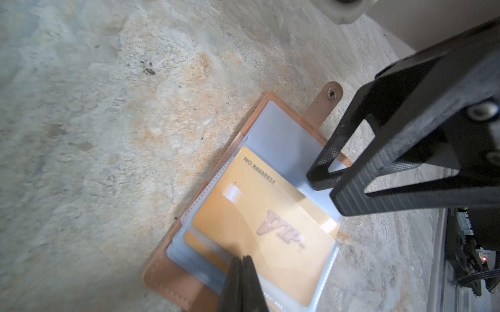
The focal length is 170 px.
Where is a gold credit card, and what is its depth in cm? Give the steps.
Pixel: (256, 216)
Edges: (216, 184), (325, 263)
Size in the image = √((325 − 216)² + (263 − 184)²) = 135 px
True size ≈ 8.5 cm
Depth = focal length × true size ÷ size in the image = 170 × 8.5 ÷ 135 = 10.7 cm
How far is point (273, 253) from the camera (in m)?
0.103
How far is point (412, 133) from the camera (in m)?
0.076
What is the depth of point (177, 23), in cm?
13.9
